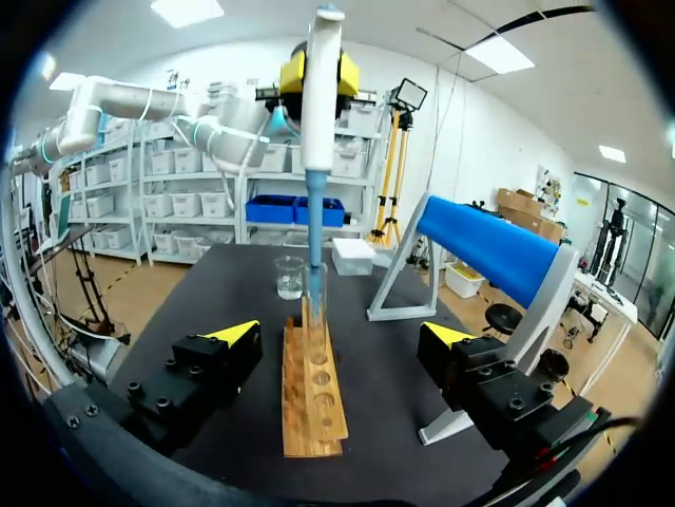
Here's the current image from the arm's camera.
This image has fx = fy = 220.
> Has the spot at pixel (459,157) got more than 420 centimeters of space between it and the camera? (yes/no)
no
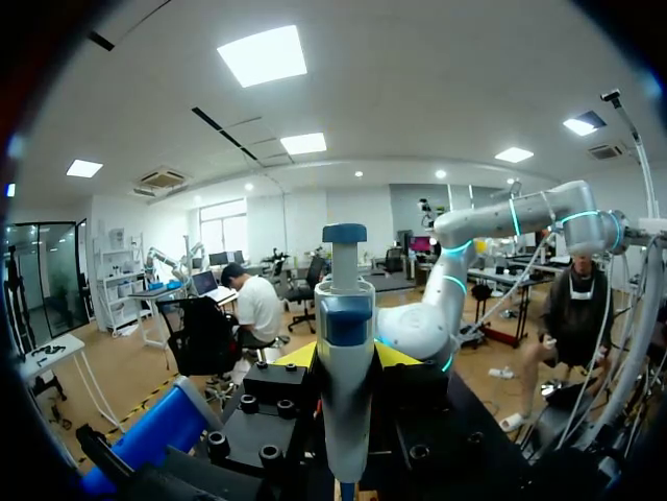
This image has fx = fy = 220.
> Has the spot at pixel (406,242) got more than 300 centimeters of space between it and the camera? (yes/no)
yes
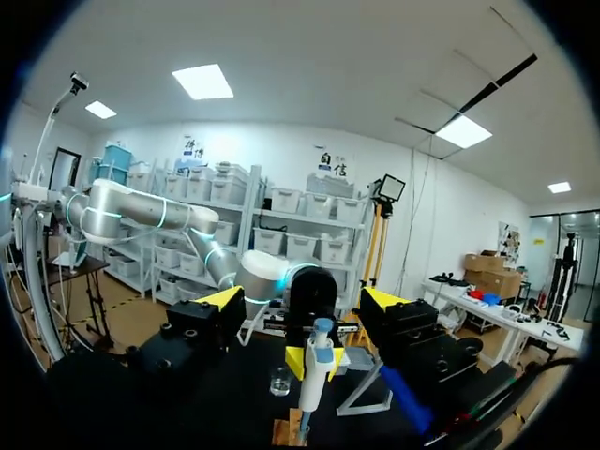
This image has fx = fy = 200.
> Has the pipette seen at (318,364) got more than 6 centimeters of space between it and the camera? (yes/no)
yes
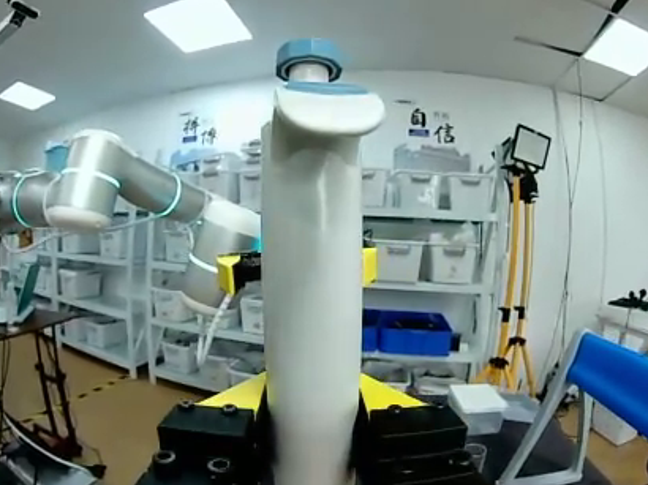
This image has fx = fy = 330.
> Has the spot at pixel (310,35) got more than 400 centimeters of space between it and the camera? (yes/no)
no
